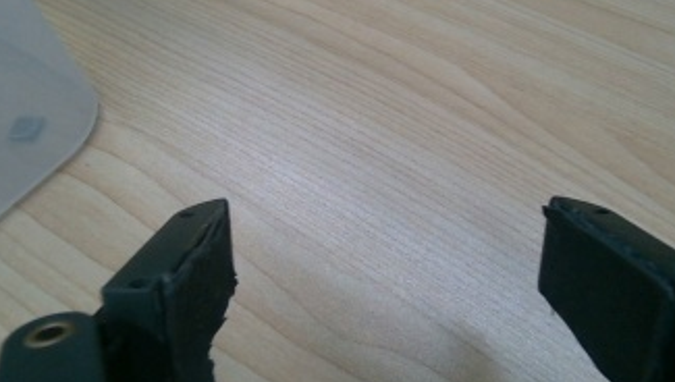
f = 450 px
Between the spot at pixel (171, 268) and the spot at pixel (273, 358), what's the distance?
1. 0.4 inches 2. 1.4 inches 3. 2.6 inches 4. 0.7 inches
3.
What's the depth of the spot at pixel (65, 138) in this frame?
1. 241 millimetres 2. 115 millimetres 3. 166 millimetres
3.
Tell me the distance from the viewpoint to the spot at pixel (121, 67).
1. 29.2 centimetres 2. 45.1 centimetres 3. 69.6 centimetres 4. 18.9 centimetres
4.
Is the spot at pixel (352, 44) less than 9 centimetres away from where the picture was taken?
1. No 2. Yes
1.
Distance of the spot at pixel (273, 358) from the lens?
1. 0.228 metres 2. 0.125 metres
2.
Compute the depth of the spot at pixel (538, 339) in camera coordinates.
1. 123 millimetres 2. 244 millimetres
1.
